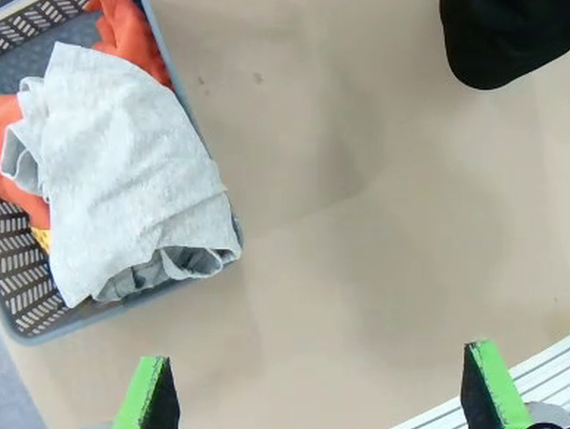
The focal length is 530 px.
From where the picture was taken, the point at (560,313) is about 56.6 centimetres away.
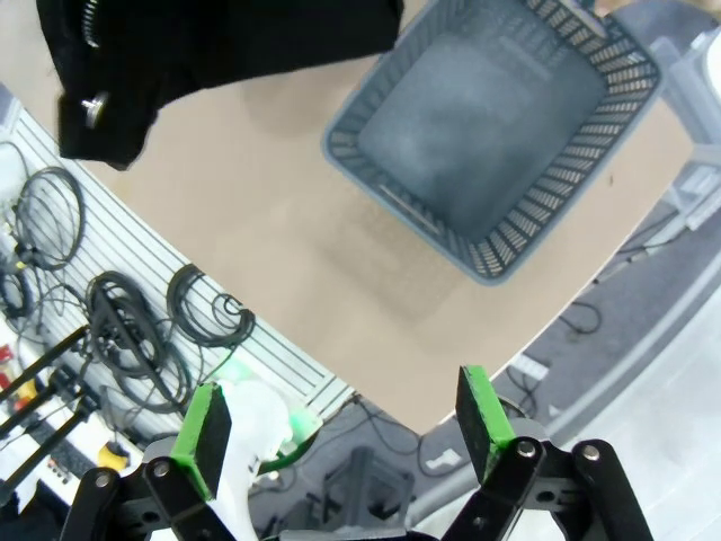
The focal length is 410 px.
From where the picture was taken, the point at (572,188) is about 35.3 centimetres away.
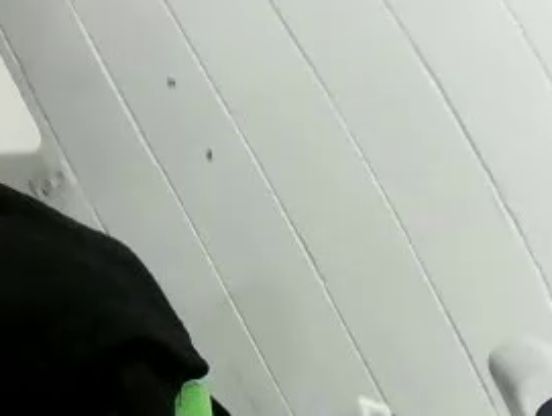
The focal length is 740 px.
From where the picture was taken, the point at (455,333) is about 147.7 centimetres away.
